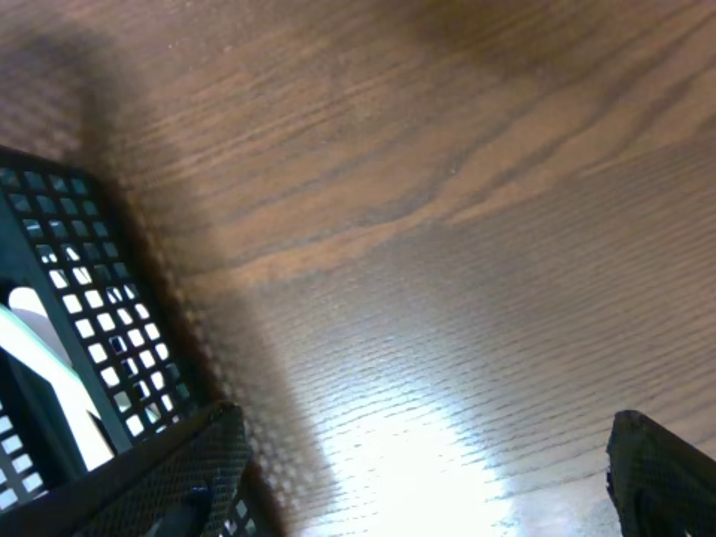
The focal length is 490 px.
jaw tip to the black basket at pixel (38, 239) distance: 201 mm
